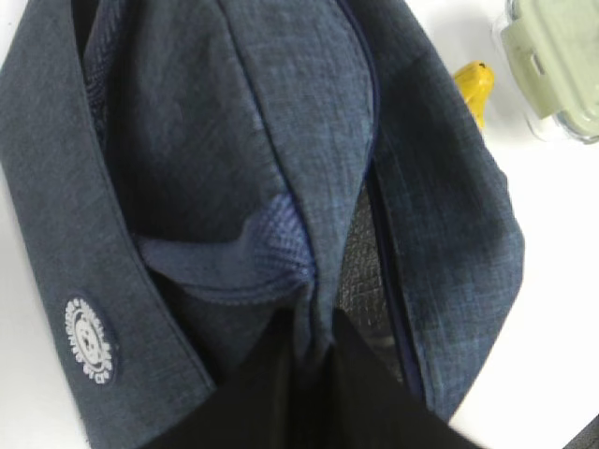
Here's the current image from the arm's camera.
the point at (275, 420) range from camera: 69 millimeters
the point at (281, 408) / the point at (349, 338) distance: 29 millimeters
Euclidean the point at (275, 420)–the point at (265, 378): 13 millimeters
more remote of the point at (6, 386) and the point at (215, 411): The point at (6, 386)
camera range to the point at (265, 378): 82 millimeters
